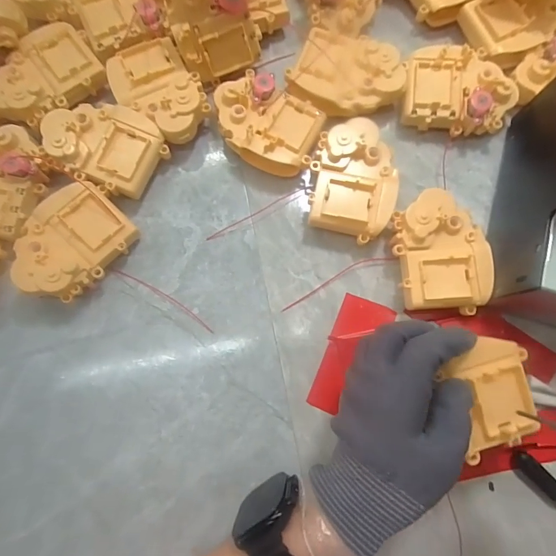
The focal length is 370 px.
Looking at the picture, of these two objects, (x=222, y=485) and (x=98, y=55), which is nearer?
(x=222, y=485)

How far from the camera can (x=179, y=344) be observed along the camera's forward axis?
0.32 metres

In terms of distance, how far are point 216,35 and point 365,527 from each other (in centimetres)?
37.8

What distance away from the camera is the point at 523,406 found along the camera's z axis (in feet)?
0.80

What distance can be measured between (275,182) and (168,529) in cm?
30.5

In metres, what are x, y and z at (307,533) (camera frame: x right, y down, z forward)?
(0.017, 0.147, 0.211)

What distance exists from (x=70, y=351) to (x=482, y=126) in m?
0.41

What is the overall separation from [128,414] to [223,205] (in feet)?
0.65

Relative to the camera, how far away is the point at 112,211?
1.027 feet

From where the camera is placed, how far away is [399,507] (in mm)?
203

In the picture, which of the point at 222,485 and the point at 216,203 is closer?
the point at 222,485

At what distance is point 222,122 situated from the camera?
1.085 ft

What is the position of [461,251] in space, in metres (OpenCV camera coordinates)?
(0.150, -0.022, 0.307)

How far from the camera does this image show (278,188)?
0.35 m

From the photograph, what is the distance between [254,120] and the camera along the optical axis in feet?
1.09

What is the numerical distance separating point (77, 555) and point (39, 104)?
0.37 metres

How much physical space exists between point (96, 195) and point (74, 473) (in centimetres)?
22.8

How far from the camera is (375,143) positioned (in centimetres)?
32.3

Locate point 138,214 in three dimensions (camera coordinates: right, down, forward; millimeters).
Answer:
(-128, -58, 338)

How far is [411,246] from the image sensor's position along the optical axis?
30.6cm
